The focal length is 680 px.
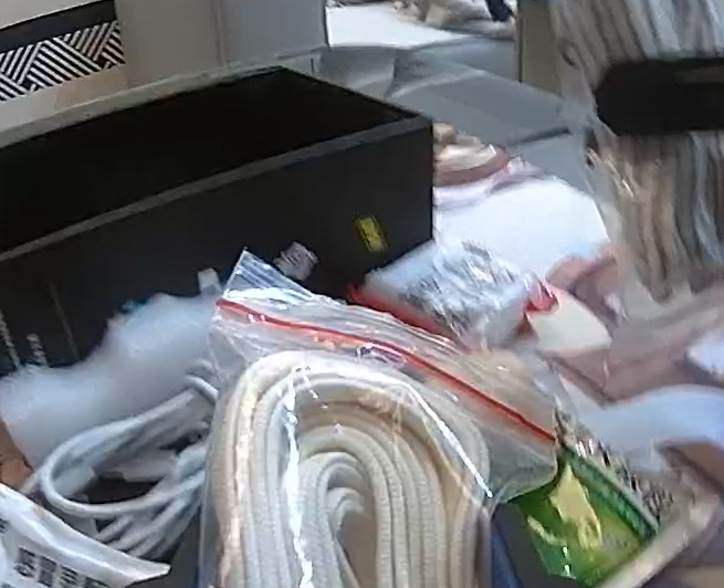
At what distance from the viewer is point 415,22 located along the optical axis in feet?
4.183

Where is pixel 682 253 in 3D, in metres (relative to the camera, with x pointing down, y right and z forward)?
(-0.011, 0.075, 0.148)

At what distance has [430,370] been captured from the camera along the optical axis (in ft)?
0.460

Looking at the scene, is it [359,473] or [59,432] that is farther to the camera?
[59,432]

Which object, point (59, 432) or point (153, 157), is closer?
point (59, 432)

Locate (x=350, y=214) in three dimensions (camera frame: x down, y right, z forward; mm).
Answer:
(-28, -4, 243)

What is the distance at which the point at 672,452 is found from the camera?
20.1cm

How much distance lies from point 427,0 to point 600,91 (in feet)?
3.896

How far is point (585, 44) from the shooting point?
15.5cm

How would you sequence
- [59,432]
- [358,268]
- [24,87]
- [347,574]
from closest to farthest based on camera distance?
[347,574] < [59,432] < [358,268] < [24,87]

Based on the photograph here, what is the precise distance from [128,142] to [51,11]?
1452 millimetres

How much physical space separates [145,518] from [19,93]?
1.623 metres

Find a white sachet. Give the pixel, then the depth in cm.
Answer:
[10,584], 14.3 cm

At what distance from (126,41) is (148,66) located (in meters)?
0.210

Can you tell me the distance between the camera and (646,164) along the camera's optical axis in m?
0.150

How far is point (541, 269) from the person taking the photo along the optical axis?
0.296 m

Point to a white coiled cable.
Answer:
[122, 464]

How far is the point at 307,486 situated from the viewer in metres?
0.108

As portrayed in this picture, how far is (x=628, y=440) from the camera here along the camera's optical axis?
8.13 inches
